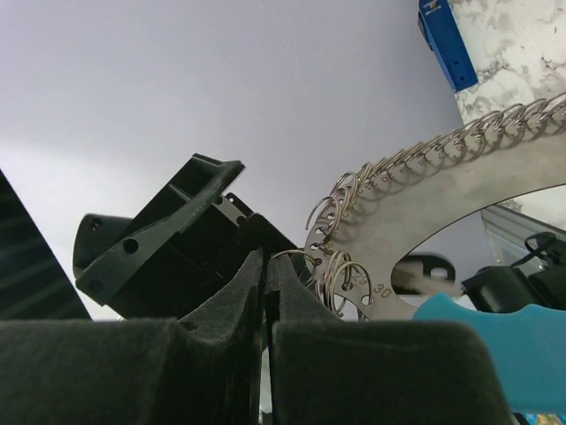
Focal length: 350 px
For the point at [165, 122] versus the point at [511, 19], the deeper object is the point at [165, 122].
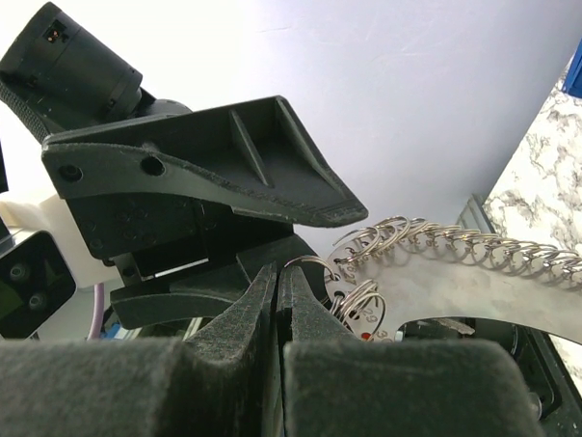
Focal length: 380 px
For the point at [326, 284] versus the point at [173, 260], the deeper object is the point at [173, 260].
